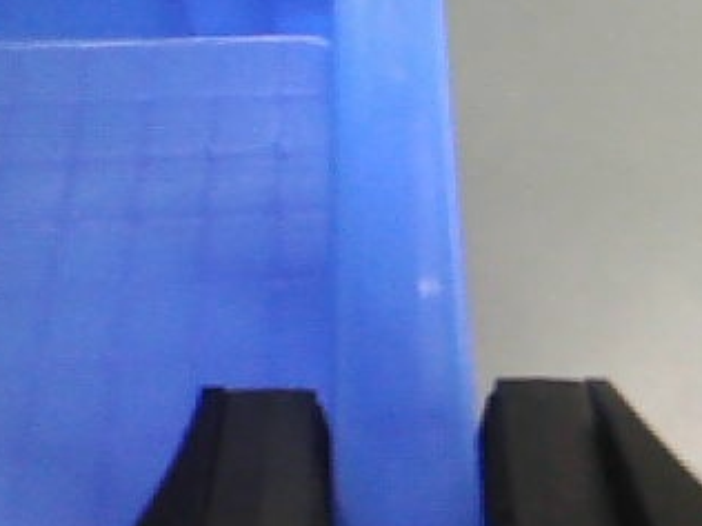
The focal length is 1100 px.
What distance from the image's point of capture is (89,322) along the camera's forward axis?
0.301 meters

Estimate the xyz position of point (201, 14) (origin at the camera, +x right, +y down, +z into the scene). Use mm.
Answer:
(-43, -70, 306)

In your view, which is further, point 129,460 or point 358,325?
point 129,460

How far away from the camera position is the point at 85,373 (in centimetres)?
30.2

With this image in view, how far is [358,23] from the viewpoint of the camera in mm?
132

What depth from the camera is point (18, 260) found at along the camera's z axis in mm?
293

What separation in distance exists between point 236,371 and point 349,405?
175 millimetres

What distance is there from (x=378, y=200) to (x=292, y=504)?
0.111 ft

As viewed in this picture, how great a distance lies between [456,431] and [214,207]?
0.691ft

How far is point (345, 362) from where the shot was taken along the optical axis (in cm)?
11.6

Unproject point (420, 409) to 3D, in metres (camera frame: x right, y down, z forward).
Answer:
(0.007, 0.014, 0.105)

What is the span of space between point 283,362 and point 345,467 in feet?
0.606

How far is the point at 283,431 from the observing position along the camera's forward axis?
109 millimetres

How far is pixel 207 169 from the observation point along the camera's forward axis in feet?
1.022

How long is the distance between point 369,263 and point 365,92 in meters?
0.024

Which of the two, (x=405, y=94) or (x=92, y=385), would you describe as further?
(x=92, y=385)

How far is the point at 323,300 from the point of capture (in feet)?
1.183

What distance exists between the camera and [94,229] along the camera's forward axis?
0.292 m

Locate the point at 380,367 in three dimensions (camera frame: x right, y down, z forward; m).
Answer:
(0.003, 0.010, 0.105)
